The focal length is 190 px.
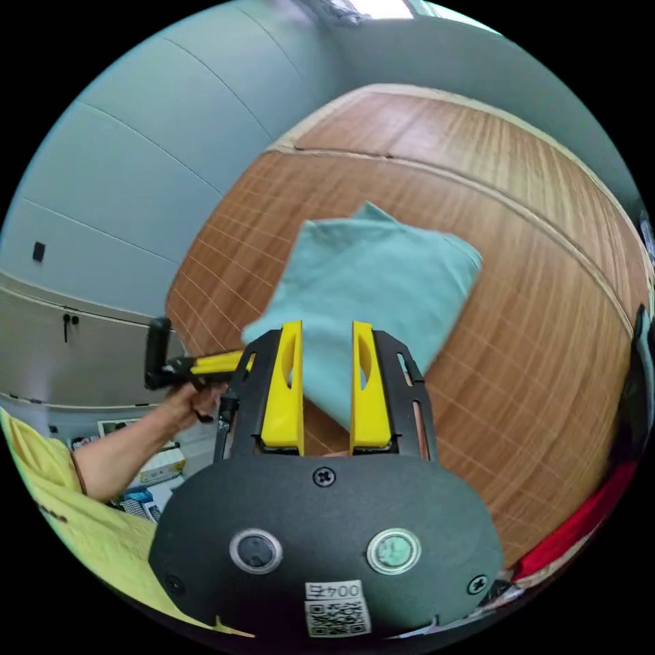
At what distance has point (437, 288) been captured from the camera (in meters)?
0.217

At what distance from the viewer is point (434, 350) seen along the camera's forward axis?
0.710ft

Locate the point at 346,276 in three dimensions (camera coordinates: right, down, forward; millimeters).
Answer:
(23, -80, 264)

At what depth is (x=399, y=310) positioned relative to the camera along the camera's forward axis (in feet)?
0.755

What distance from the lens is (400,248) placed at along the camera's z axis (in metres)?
0.242

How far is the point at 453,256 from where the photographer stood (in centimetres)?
21.3

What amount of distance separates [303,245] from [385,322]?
0.187 meters

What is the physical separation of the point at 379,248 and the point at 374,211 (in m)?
0.080

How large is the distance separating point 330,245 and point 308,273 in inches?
2.28

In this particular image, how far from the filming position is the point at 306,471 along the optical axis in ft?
0.154

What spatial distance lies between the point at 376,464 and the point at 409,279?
0.230 meters

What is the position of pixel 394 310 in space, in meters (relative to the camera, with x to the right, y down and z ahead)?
(0.081, -0.029, 0.233)

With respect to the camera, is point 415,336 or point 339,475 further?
point 415,336

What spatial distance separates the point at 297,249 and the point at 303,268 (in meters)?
0.039

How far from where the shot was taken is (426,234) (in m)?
0.238

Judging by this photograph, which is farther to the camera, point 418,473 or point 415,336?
point 415,336

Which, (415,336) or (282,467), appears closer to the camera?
(282,467)

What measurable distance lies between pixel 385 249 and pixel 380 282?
0.053 m

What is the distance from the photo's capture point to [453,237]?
23.4 cm

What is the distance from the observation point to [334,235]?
0.280 metres

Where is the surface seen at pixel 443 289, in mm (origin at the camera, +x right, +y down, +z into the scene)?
(144, -55, 215)
